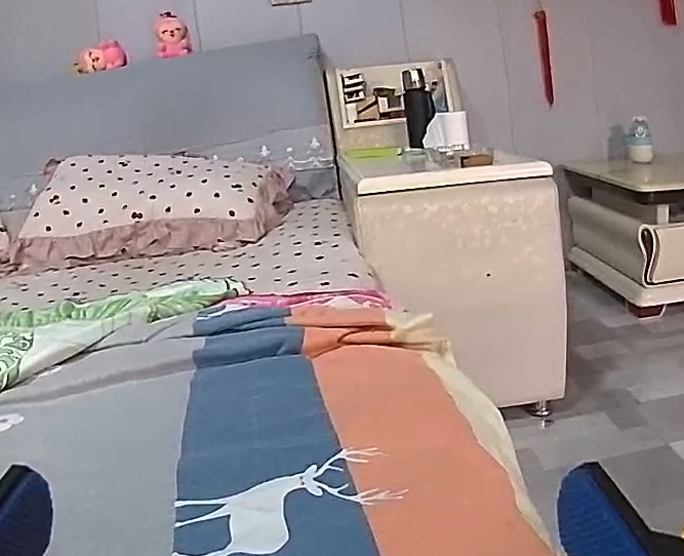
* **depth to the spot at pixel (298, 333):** 71 centimeters.
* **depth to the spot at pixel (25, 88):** 220 centimeters.
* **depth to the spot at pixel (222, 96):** 211 centimeters.
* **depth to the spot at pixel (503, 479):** 44 centimeters.
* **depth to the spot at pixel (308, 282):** 117 centimeters.
